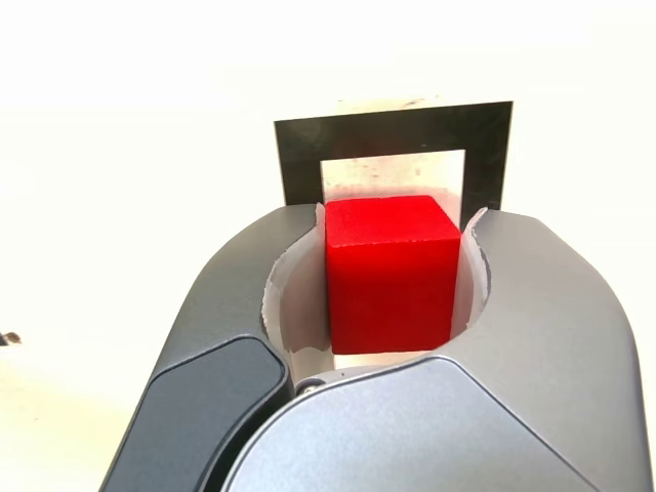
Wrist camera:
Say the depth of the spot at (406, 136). 16.8 centimeters
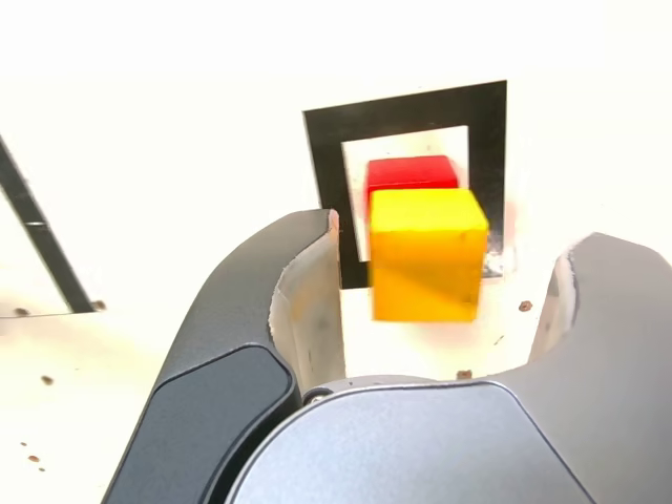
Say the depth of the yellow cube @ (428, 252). 14.7 centimeters
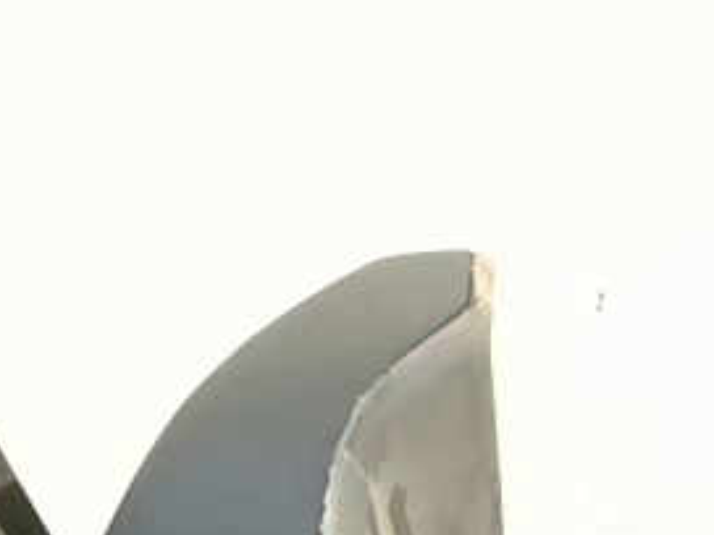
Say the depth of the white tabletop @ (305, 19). 27.1 centimeters
